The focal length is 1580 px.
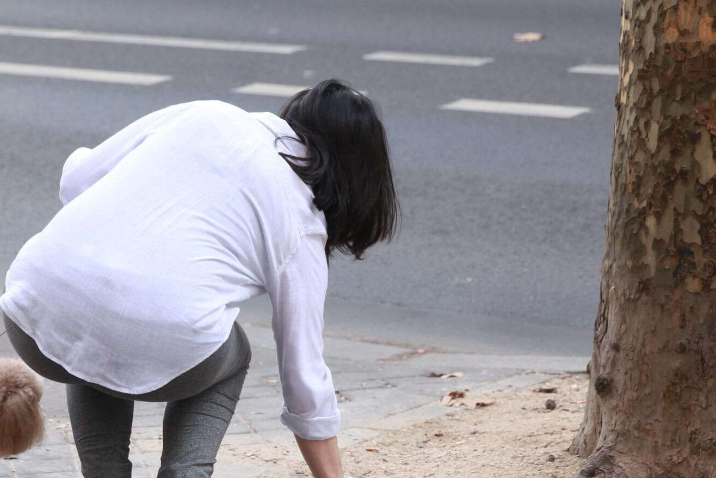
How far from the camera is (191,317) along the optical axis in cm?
352

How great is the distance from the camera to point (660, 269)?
4187 millimetres

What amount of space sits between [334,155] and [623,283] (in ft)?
3.39

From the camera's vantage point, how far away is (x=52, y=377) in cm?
363

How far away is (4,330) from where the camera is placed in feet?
15.4

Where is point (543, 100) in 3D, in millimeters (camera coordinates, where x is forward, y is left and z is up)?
(9693, -1119, 832)

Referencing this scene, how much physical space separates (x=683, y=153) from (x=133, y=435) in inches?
75.1

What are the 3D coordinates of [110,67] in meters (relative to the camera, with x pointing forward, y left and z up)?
(10.77, 1.70, 1.18)

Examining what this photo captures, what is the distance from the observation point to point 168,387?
3.64m

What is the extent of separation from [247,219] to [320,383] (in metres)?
0.41

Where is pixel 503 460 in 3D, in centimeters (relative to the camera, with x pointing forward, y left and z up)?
(463, -42, -65)

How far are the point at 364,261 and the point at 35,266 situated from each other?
3727mm

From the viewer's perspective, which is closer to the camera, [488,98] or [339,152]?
[339,152]

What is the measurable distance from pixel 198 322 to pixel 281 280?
0.22 m

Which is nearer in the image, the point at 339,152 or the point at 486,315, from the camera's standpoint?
the point at 339,152

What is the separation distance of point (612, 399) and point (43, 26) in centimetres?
882

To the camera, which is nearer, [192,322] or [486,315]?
[192,322]

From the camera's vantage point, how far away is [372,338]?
6101 millimetres

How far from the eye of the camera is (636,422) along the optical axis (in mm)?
4263

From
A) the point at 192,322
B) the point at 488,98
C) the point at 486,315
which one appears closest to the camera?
the point at 192,322

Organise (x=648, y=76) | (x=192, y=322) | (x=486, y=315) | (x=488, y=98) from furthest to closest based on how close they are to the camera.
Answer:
(x=488, y=98)
(x=486, y=315)
(x=648, y=76)
(x=192, y=322)

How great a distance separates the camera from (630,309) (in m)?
4.28

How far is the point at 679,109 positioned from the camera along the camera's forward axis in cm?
410
